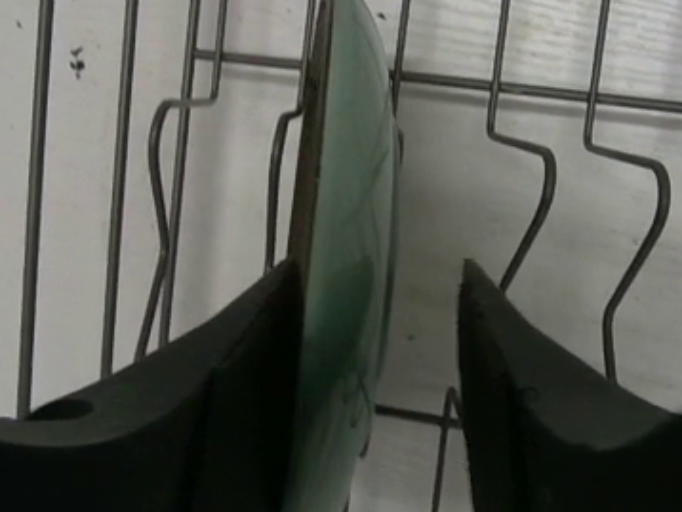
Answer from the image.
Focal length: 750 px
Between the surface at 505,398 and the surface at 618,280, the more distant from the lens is the surface at 618,280.
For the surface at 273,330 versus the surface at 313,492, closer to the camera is the surface at 273,330.
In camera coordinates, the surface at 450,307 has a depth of ten inches.
